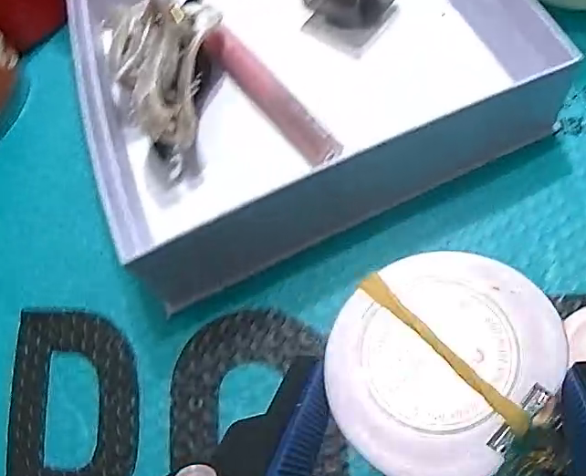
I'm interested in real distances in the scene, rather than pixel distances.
need distance the point at (235, 30) to the point at (583, 180)
Roughly is fine. Answer in a sentence.
Answer:
From the point at (235, 30) to the point at (583, 180) it is 22 centimeters.
Please tell me the depth of the point at (365, 132) as seen from the camera. Roughly is fine. Answer in a sentence.
Answer:
From the lens, the point at (365, 132) is about 29 centimeters away.
what is distance of the point at (235, 30) to the camera
Roughly is fine. Answer in a sentence.
Answer:
The point at (235, 30) appears at a camera distance of 33 centimeters.
